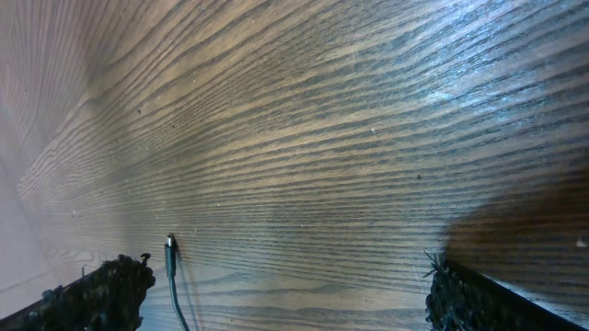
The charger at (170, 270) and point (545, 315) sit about 25 cm from each other.
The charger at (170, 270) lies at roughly 25 cm from the camera.
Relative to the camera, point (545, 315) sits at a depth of 6 cm.
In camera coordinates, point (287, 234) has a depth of 15 cm.
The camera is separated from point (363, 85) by 10 cm.
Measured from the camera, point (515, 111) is 8 cm away.
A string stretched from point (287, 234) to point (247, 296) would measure 7 cm.
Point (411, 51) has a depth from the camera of 9 cm.
